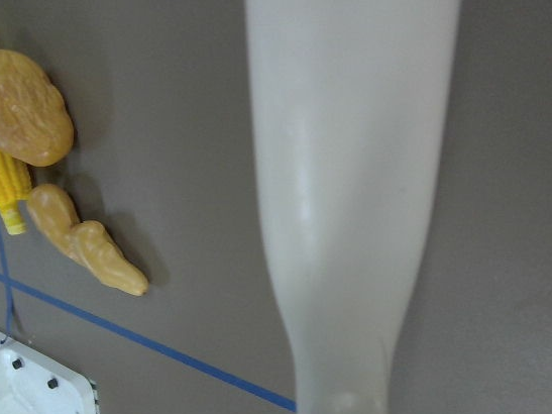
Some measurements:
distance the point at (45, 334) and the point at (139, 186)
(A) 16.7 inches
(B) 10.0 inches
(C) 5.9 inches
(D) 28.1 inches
B
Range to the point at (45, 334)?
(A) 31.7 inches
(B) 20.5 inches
B
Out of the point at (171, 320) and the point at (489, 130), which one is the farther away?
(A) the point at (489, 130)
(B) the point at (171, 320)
B
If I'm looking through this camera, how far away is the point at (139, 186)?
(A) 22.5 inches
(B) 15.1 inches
B
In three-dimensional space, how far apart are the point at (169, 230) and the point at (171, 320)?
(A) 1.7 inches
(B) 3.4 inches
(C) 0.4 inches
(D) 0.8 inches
B
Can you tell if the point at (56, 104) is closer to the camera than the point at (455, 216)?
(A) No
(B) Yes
A
